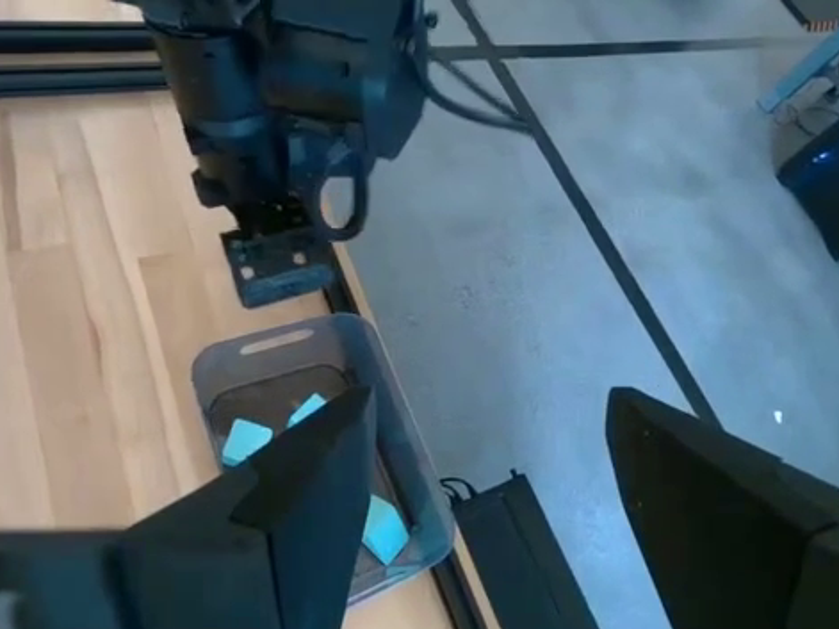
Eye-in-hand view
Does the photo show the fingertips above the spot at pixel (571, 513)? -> Yes.
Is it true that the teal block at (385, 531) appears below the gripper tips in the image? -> Yes.
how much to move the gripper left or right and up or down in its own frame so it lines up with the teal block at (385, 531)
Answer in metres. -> Move 0.046 m left and 0.261 m down.
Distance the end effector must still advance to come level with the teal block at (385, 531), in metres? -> 0.273 m ahead.
